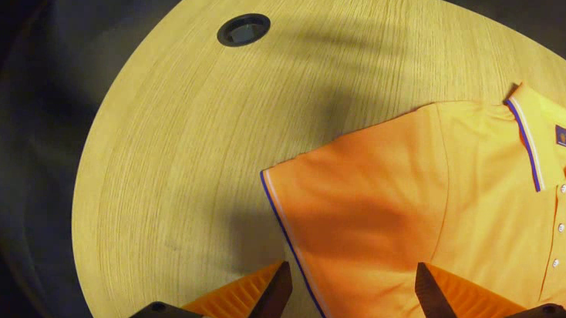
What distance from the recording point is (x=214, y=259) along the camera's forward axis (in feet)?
0.563

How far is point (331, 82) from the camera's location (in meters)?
0.195

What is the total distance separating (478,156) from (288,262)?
0.593 feet

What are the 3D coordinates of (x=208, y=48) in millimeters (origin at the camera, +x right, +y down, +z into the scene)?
(-85, -125, 224)

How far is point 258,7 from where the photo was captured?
9.21 inches

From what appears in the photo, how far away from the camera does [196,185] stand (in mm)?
187

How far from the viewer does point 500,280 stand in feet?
0.401

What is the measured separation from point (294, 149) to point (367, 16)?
18.4 cm

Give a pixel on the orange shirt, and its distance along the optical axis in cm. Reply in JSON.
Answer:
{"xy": [479, 190], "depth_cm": 14.9}

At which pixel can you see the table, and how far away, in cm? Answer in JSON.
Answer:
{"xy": [186, 136], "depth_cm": 20.0}

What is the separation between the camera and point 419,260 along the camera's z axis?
14.6 centimetres

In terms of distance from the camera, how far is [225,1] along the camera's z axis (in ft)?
0.801

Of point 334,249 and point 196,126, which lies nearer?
point 334,249

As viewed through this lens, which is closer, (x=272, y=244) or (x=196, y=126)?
(x=272, y=244)

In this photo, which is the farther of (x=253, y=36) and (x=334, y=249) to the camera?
(x=253, y=36)

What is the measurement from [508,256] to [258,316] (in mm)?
204

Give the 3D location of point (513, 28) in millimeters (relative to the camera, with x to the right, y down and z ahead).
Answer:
(303, -228, 185)

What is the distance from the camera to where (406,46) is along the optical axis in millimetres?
196

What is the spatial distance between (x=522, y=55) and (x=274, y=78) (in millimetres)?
310
